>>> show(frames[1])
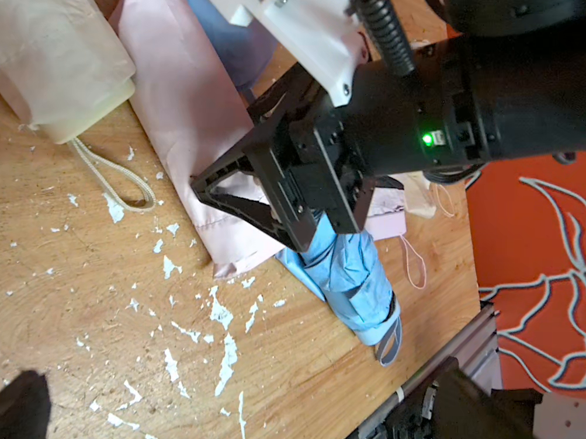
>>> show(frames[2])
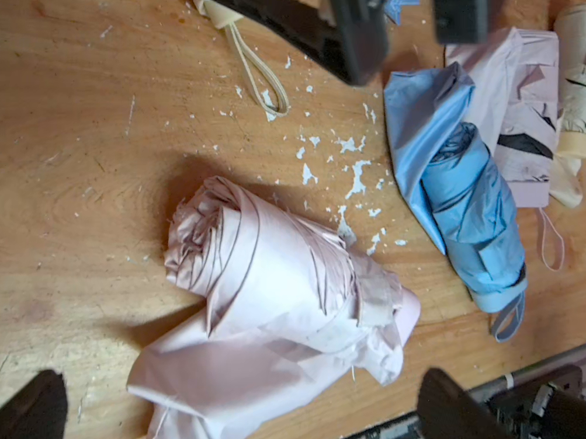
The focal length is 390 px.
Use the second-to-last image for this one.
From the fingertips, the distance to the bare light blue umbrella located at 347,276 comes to 0.243 meters.
